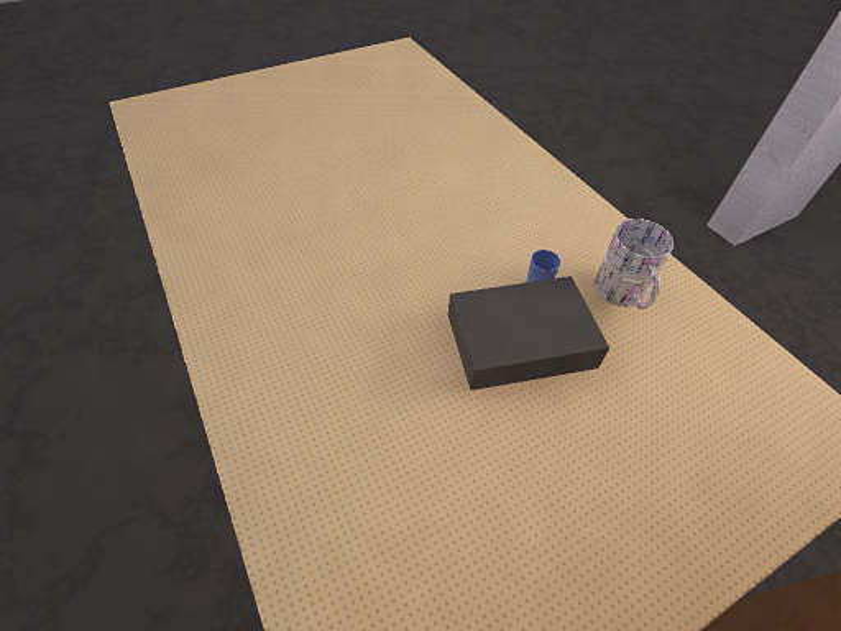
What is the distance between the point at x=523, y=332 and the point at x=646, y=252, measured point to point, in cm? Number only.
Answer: 29
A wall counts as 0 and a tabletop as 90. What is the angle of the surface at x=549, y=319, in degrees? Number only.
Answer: 90
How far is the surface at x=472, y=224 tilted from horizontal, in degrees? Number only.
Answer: 0
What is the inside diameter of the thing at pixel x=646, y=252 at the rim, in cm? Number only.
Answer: 9
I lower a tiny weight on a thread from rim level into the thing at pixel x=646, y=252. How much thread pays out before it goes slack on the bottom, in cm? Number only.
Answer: 11
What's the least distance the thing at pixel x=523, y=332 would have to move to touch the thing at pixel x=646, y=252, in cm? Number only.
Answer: 6
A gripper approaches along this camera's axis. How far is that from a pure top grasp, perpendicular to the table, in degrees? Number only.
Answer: 38
